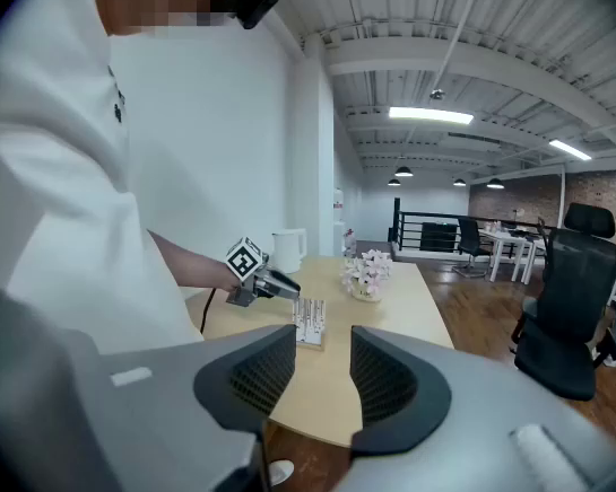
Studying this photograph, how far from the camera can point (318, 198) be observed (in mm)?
1450

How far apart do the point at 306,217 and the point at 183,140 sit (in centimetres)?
109.8

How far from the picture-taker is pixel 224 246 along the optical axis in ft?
2.856

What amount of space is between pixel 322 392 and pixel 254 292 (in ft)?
0.912

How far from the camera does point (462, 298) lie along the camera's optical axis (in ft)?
5.462

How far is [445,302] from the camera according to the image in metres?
1.659

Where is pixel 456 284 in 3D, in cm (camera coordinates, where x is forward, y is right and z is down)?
(201.6, 222.5, 60.8)

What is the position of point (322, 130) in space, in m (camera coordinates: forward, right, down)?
(1.394, 0.120, -1.073)

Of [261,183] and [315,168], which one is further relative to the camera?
[315,168]

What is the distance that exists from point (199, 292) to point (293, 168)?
4.030 feet

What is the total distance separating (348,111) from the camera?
2.776 meters

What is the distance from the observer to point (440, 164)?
4.250 m

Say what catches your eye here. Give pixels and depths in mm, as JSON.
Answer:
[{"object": "card", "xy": [312, 321], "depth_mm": 439}]

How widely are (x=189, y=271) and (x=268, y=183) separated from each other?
97.2 centimetres

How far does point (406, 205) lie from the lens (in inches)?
200.24

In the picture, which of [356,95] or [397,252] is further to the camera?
[397,252]

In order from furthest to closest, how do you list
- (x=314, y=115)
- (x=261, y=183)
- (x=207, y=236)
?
(x=314, y=115)
(x=261, y=183)
(x=207, y=236)

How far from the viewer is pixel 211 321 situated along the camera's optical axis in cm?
53.9
